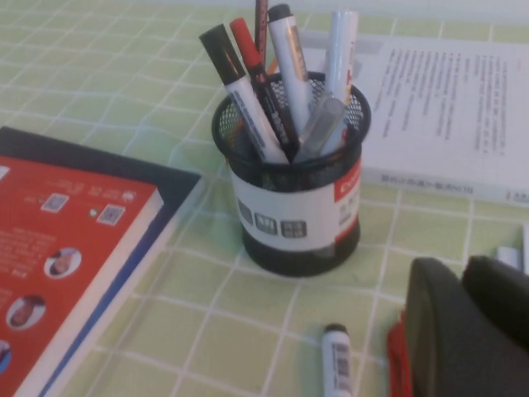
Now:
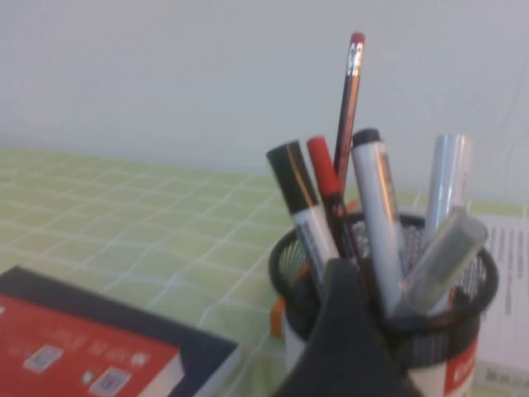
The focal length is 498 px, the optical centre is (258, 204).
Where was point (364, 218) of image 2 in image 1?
[282, 79]
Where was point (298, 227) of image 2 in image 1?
[231, 94]
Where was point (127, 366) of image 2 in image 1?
[121, 202]
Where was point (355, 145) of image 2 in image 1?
[270, 20]
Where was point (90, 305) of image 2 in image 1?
[78, 156]
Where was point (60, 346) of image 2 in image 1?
[65, 192]
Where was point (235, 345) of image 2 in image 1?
[199, 177]
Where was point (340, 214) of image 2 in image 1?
[263, 81]
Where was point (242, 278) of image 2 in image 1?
[199, 118]
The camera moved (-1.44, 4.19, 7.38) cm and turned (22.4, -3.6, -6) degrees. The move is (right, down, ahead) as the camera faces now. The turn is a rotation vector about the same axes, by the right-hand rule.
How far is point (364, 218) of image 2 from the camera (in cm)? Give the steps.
Same point in image 1: (282, 79)
Lens distortion: small
Corrected for the turn = (282, 79) rotated by (-22.4, 3.6, 6) degrees = (316, 281)
Shift in y = 281 - 218 = 63 px
Pixels from centre = 281 - 204 = 77 px
Depth = (focal length · move down - pixels from centre · move ahead) / shift = (498 · 4.19 - 77 · 7.38) / 63 = (2086.62 - 568.26) / 63 = 1518.36 / 63 = 24.1 cm
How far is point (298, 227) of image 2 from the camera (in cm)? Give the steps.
Same point in image 1: (231, 94)
Lens distortion: small
Corrected for the turn = (231, 94) rotated by (-22.4, 3.6, 6) degrees = (264, 290)
Shift in y = 290 - 227 = 63 px
Pixels from centre = 290 - 204 = 86 px
Depth = (focal length · move down - pixels from centre · move ahead) / shift = (498 · 4.19 - 86 · 7.38) / 63 = (2086.62 - 634.68) / 63 = 1451.94 / 63 = 23.0 cm
